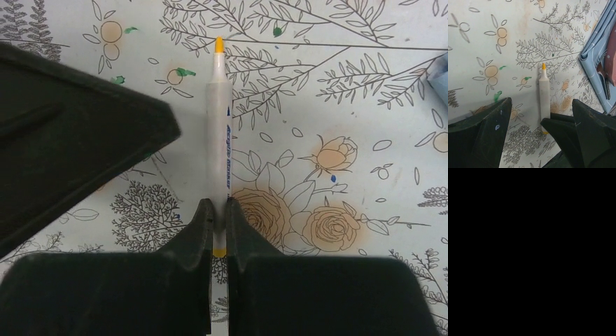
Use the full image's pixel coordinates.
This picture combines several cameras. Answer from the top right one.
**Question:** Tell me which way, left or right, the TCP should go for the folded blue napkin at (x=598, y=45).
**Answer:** Right, that's it.

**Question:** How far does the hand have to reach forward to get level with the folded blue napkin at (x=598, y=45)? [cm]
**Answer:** About 13.6 cm.

